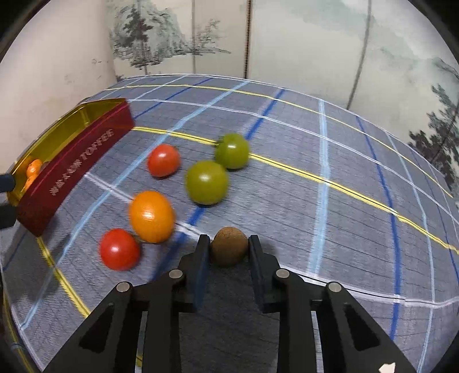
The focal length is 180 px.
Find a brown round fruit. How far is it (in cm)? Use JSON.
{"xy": [230, 244], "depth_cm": 10.6}
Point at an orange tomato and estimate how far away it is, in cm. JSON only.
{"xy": [152, 215], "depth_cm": 11.0}
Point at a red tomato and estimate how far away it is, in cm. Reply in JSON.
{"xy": [118, 250], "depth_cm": 9.6}
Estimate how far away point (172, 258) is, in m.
0.120
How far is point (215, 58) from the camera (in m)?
0.764
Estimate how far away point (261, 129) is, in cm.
23.6
